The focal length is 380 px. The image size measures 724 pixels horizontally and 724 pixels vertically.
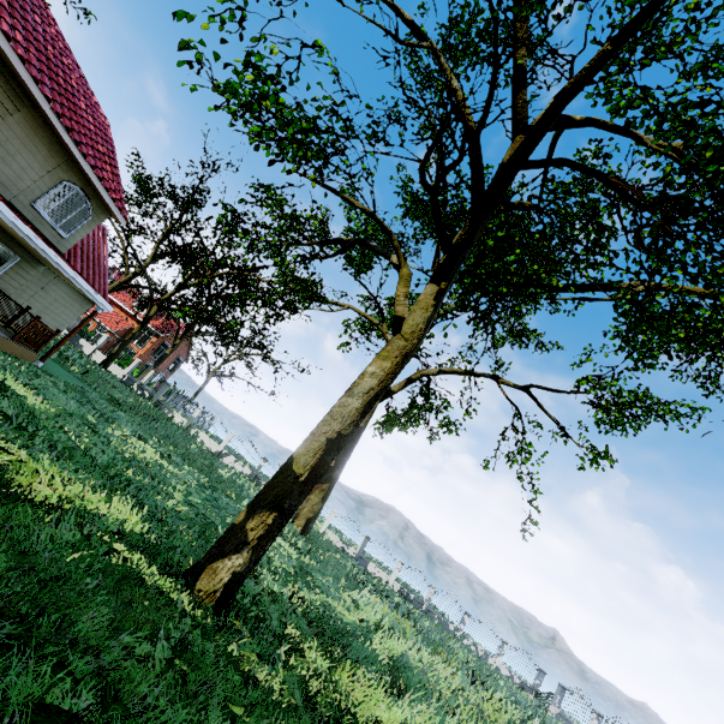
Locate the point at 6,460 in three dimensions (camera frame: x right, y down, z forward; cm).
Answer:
(-509, 140, 541)

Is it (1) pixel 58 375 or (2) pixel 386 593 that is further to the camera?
(2) pixel 386 593

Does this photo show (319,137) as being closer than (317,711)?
No

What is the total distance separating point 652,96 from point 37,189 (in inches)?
705

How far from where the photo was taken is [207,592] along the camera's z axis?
5768mm

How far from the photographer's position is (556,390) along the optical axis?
24.5 m

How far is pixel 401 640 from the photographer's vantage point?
12672 millimetres

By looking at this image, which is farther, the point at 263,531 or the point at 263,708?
the point at 263,531

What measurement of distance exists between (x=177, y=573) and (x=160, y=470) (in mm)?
7069

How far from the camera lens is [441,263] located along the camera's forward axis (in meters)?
9.30

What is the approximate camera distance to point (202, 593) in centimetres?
575

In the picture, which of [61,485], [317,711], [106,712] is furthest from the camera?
[61,485]

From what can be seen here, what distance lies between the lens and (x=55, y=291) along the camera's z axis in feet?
55.7

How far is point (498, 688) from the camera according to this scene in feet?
57.7

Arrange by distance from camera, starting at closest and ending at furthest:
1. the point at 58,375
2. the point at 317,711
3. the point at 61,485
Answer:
the point at 317,711 → the point at 61,485 → the point at 58,375

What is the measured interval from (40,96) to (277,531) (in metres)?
13.6

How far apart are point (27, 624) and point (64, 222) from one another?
15.8 meters

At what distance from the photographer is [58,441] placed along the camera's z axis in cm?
711

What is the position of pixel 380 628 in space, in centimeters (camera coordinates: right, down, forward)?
(61, 916, 1339)

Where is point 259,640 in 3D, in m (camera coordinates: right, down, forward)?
(-1.56, 4.24, 5.89)

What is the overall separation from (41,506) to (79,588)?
5.76ft

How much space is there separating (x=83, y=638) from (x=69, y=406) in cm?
975

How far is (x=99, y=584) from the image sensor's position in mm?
4383
